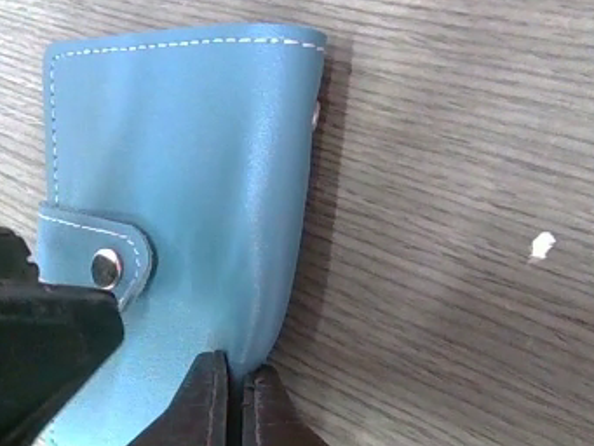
Question: Is the point at [540, 35] less than 70 mm from the camera?
Answer: No

Question: Depth reading at the point at [9, 164]? Measure in millimeters. Leave out the unit.
Answer: 203

Question: If I'm looking through this camera, how far away is the point at [471, 147]? Measure in millimeters. Leave out the unit.
Answer: 132

Question: The point at [244, 371] — depth? Measure in millimeters. Leave out the unit.
Answer: 136

Question: How far is the point at [86, 337] from me, looking through this camera? Measure in millimeters. Leave out the unit.
Answer: 129

Question: How far off is the point at [86, 337] from the point at [9, 164]? Measure in millimeters. Leave out the unit.
Answer: 95

Question: Estimate, in the real 3D scene, the distance from the point at [540, 35] to the point at [471, 147]. Measure in millimeters. Leave out the unit.
Answer: 22

Question: Work out how far the point at [164, 330] is from the camera's viewpoint. Measure in millimeters. Leave out the unit.
Answer: 150

